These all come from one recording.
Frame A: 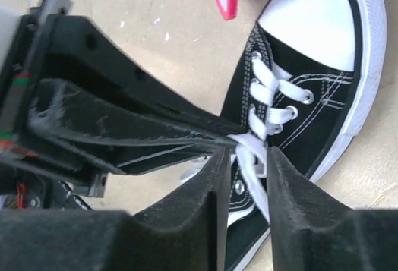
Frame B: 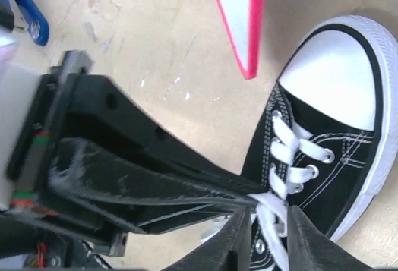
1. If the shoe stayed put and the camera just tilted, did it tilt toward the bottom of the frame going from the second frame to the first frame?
Yes
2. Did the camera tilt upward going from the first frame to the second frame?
Yes
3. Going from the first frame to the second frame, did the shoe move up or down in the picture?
Down
